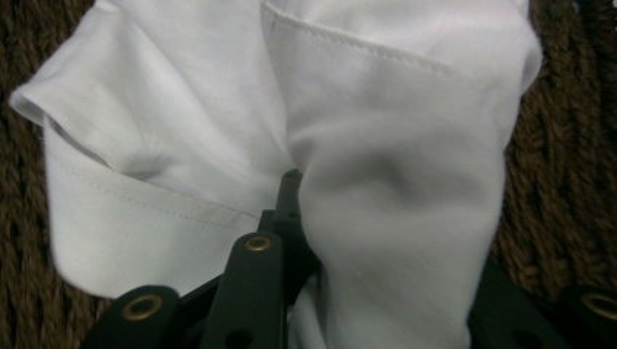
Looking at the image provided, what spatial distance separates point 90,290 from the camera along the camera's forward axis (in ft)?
0.332

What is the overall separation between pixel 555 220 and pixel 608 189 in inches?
0.87

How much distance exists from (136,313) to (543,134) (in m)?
0.139

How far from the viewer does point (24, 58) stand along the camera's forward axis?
122mm

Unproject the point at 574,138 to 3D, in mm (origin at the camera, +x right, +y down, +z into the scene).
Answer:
(98, -13, 116)

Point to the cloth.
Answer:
(393, 109)

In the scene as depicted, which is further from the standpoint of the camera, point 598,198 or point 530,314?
point 598,198

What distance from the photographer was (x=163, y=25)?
0.334ft

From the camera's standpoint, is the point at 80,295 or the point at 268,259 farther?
the point at 80,295

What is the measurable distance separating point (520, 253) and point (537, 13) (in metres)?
0.090

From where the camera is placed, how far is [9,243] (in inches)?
4.68

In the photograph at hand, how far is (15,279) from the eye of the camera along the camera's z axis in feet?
0.390

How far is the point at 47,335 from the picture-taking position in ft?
0.387

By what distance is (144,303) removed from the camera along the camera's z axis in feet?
0.204

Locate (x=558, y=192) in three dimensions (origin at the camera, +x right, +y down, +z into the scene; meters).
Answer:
(0.092, 0.007, 0.116)

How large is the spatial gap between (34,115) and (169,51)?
54mm

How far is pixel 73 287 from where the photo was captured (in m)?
0.110
